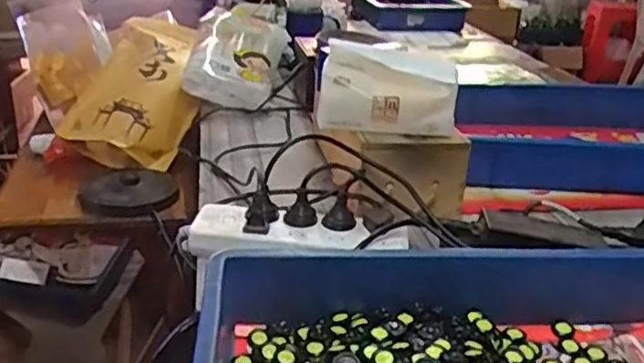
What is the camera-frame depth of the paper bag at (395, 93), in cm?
77.2
